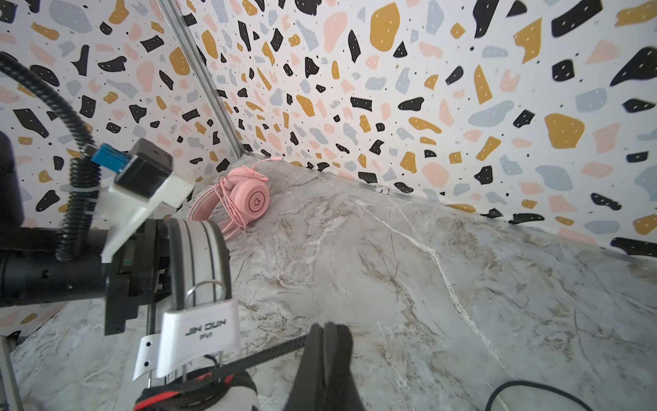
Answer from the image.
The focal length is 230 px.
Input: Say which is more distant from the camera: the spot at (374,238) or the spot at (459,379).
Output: spot at (374,238)
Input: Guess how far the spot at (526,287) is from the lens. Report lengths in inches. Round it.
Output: 15
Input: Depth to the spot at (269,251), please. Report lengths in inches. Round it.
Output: 21
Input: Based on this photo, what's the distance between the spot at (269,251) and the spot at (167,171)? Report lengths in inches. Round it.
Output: 15
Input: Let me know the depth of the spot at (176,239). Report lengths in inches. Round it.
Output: 6
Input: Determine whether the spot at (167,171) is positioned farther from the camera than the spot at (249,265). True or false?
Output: False
